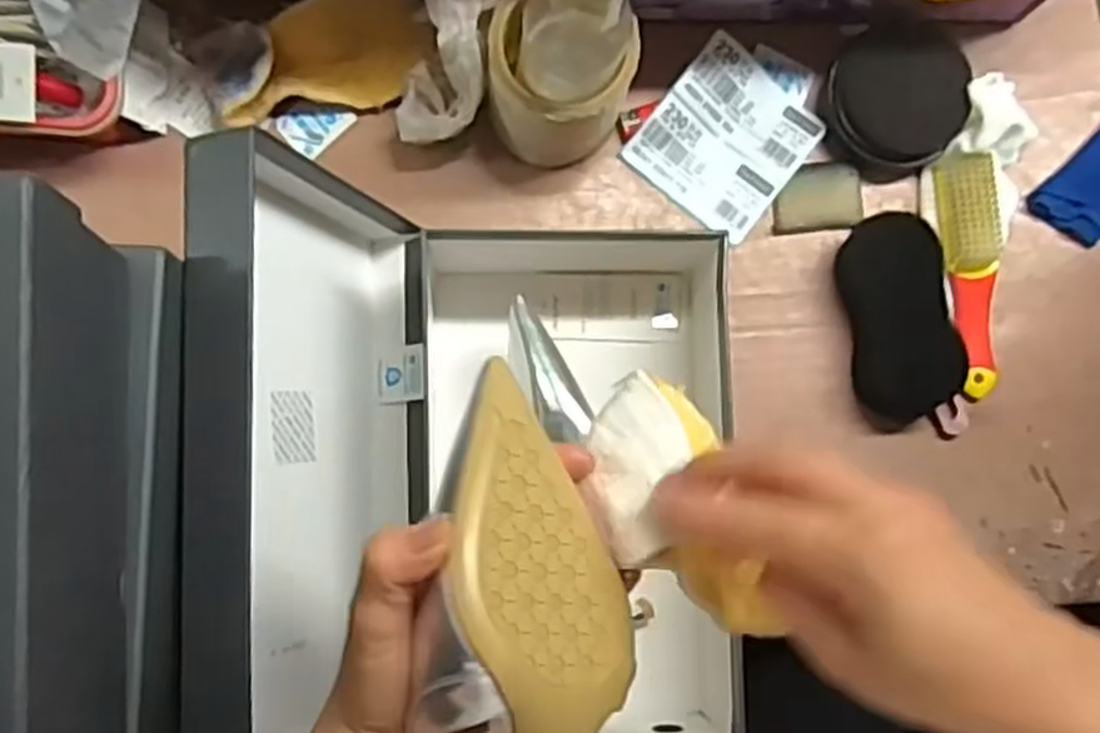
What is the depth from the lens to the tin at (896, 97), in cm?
60.8
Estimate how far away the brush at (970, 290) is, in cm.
61.2
